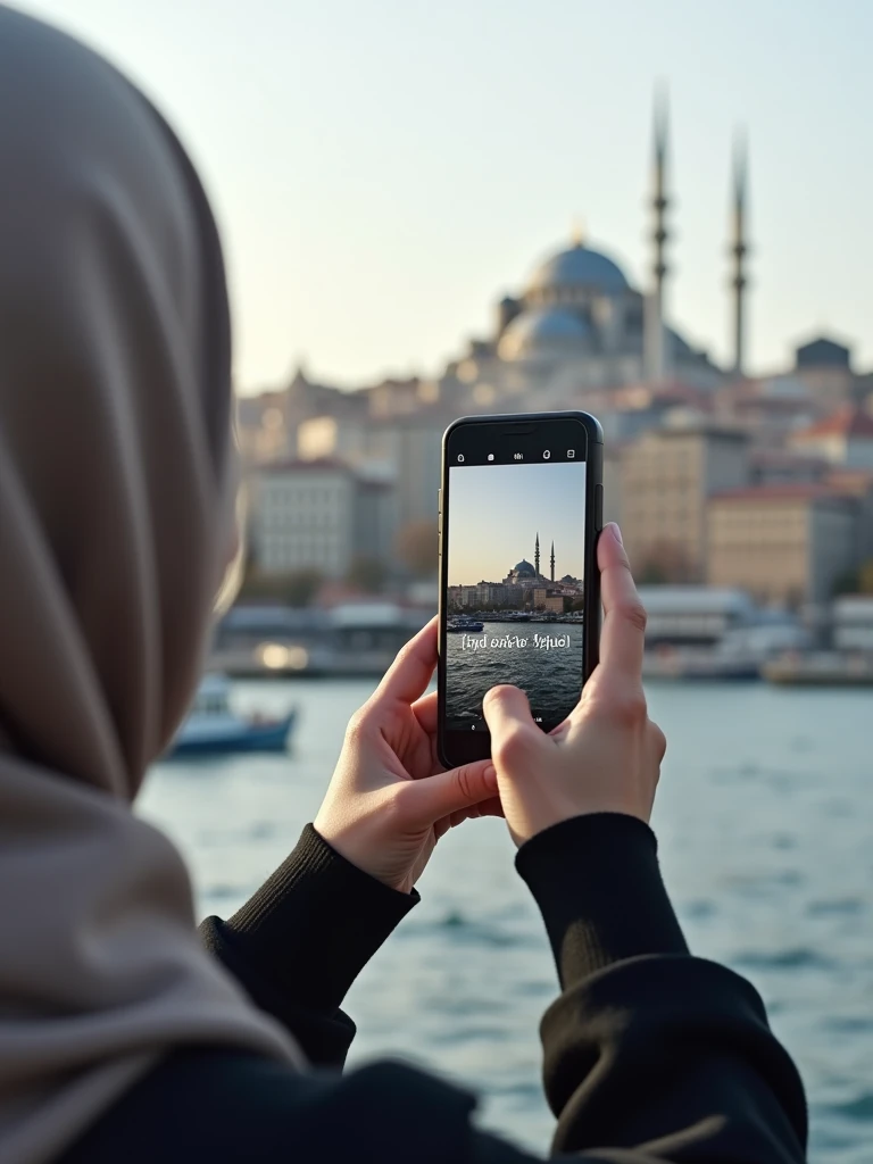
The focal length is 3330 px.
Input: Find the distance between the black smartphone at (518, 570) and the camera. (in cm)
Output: 135.2 cm
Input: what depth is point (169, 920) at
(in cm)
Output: 97.9 cm
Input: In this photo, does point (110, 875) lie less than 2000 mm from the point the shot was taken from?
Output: Yes
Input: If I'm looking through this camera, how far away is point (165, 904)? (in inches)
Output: 38.5 in
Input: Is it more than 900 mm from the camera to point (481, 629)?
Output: Yes
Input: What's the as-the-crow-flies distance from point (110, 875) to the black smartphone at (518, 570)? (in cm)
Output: 42.9 cm
